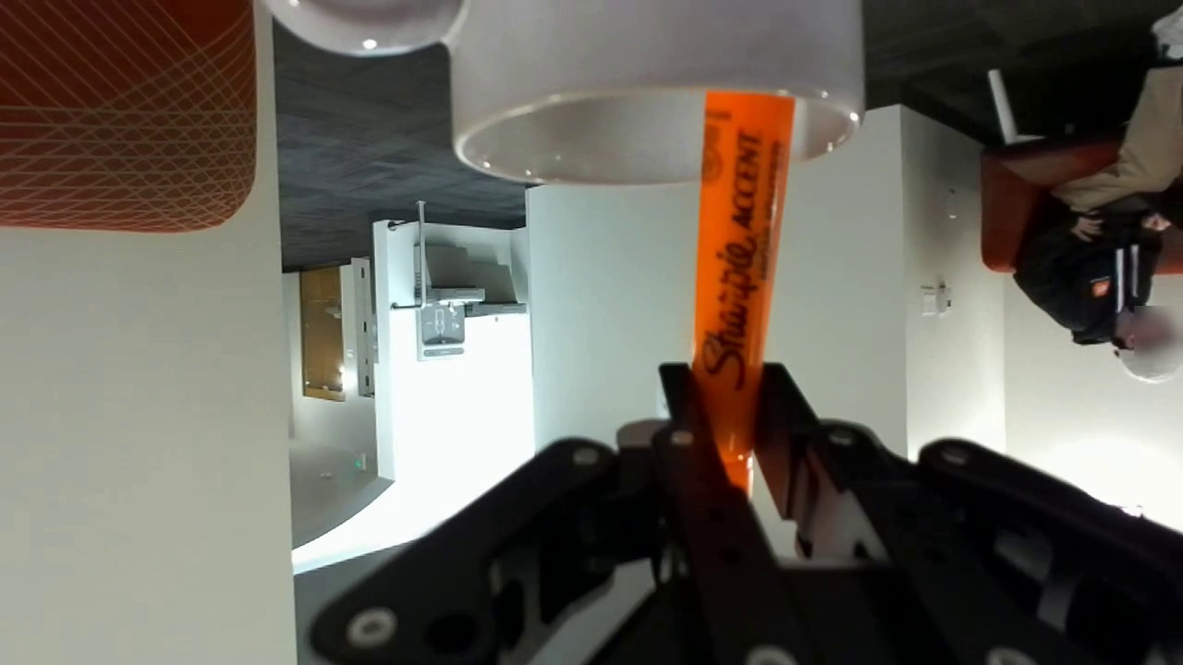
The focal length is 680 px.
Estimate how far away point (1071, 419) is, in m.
3.529
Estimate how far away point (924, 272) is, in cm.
307.1
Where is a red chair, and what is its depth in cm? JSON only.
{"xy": [1003, 213], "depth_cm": 281.4}
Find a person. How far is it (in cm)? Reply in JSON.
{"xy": [1067, 287], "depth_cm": 282.7}
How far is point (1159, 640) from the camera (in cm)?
9.1
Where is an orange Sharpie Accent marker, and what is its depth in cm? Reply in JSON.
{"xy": [741, 240], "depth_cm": 14.3}
